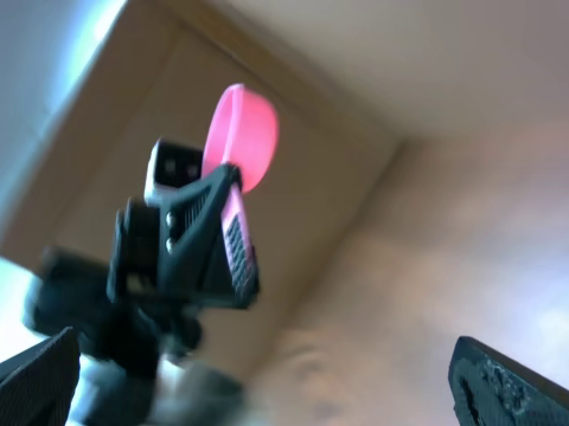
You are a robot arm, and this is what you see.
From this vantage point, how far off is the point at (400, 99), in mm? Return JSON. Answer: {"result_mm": 855}
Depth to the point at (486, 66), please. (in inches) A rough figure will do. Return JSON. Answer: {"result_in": 24}
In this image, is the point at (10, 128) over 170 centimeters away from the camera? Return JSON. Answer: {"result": true}
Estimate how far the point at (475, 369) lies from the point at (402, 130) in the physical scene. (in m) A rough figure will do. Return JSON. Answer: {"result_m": 0.99}
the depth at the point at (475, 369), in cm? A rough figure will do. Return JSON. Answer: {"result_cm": 9}
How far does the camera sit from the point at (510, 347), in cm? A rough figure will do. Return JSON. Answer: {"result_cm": 52}
